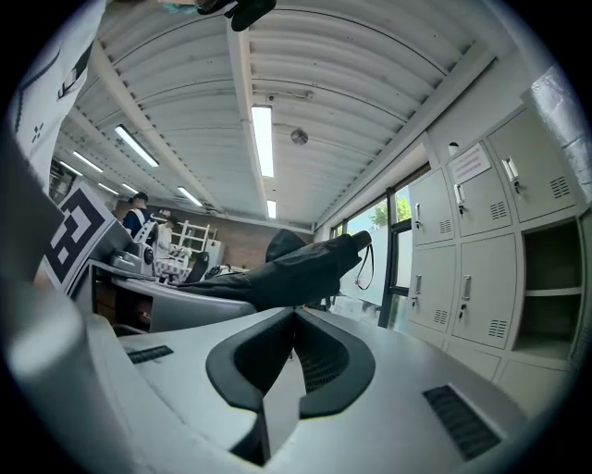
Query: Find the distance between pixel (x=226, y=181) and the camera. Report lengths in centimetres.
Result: The camera is 311 cm from pixel (x=226, y=181).
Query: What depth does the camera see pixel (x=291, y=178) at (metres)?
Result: Roughly 2.73 m.
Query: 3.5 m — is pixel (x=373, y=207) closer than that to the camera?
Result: yep
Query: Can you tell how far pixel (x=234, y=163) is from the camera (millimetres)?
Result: About 2451 mm.
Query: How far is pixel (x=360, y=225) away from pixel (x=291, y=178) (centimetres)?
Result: Estimated: 175 cm.
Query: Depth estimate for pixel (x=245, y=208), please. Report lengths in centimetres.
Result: 457 cm or so.
